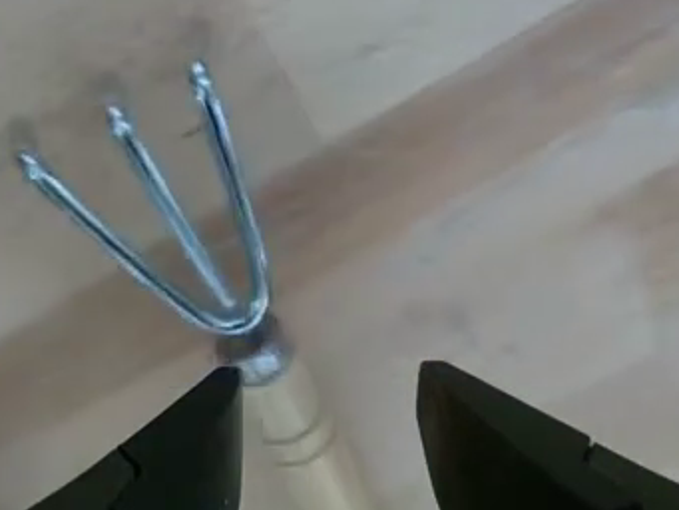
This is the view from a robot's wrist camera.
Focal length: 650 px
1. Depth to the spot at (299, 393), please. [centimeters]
Approximately 15.3 cm.
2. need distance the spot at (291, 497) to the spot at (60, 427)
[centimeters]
Approximately 6.3 cm.
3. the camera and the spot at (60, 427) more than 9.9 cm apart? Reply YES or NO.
YES.
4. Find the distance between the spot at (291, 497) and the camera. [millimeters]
Estimated at 170 mm.
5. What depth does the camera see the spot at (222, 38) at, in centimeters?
Depth: 12.8 cm.
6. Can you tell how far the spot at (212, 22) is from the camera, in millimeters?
It's roughly 126 mm from the lens.
